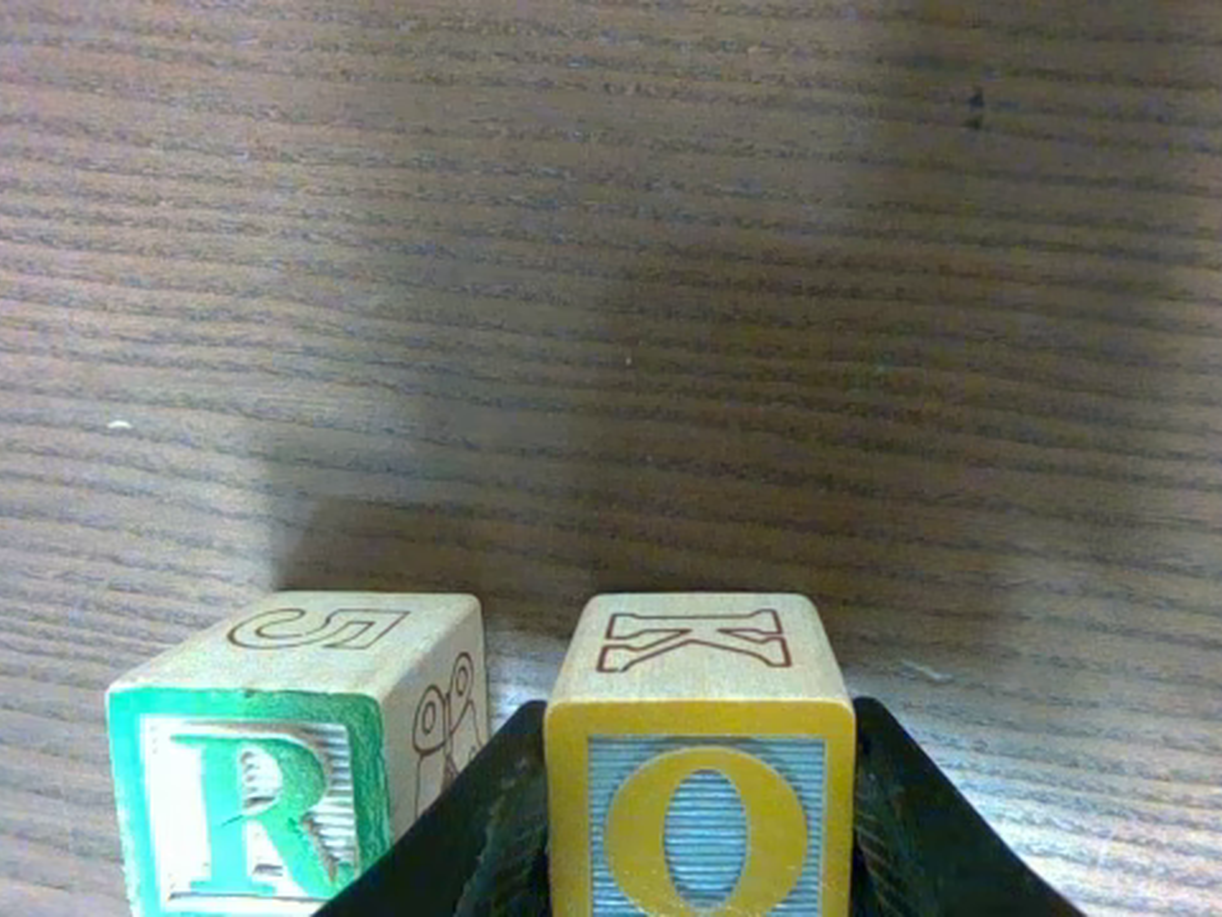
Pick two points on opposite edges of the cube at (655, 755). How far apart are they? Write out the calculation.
True size ≈ 2.9 cm
Endpoints: (546, 755), (854, 755)
Size in the image = 854 − 546 = 308 px
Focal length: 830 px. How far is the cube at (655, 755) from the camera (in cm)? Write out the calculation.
Depth = focal length × true size ÷ size in the image = 830 × 2.9 ÷ 308 = 7.8 cm
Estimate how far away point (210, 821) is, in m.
0.085
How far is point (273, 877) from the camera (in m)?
0.086
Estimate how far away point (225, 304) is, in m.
0.107
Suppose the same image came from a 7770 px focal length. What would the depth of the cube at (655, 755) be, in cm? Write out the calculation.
Depth = focal length × true size ÷ size in the image = 7770 × 2.9 ÷ 308 = 73.2 cm
